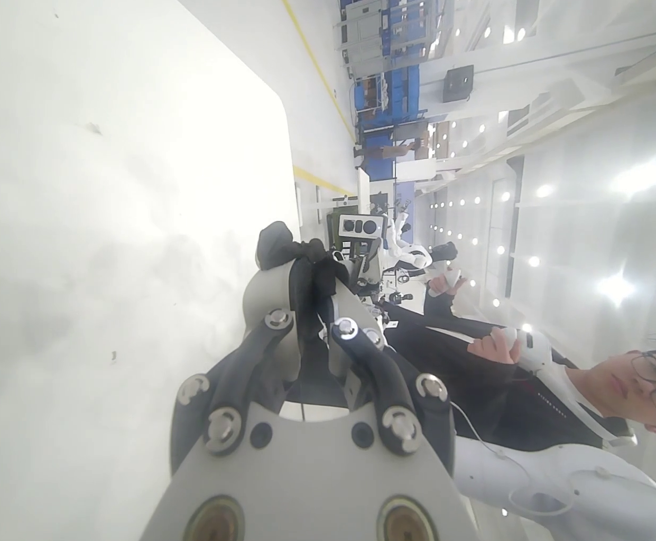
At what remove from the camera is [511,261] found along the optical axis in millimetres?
7902

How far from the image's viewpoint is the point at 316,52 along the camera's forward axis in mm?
2898

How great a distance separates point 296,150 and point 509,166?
317.75 inches

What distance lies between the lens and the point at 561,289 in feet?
22.301

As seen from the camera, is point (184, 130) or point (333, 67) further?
point (333, 67)

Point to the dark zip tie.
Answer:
(302, 254)

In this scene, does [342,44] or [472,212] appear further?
[472,212]

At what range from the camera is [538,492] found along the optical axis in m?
0.377

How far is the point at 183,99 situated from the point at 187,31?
0.312ft

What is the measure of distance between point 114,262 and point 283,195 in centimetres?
41.4

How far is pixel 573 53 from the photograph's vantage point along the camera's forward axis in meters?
5.455

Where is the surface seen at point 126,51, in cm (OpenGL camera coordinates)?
(-20.6, 22.3, -22.7)

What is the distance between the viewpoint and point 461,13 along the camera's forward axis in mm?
5256

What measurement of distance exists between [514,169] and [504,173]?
29.1 cm

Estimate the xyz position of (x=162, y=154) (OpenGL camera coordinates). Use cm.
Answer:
(-19.6, 13.7, -26.6)

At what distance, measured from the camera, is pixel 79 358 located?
191mm

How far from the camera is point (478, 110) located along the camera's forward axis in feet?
20.203
